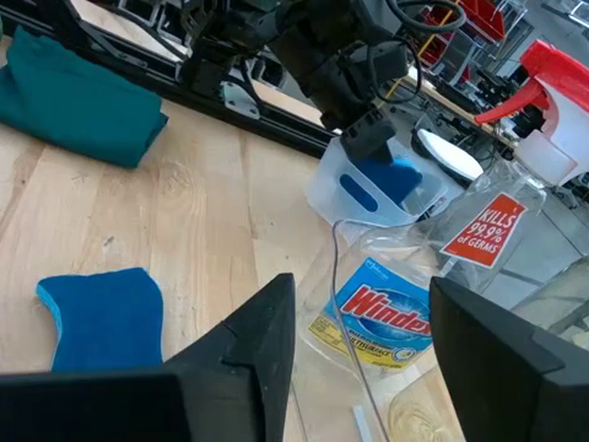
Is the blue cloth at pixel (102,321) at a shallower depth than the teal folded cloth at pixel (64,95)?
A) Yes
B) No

A) Yes

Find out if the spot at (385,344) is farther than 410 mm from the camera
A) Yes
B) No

B) No

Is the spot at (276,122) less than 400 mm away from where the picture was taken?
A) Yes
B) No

B) No

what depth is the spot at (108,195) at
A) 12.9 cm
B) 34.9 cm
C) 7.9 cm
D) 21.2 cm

B) 34.9 cm

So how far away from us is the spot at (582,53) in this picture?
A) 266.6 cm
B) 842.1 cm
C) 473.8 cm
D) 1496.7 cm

C) 473.8 cm

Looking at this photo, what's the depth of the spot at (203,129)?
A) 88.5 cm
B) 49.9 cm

B) 49.9 cm

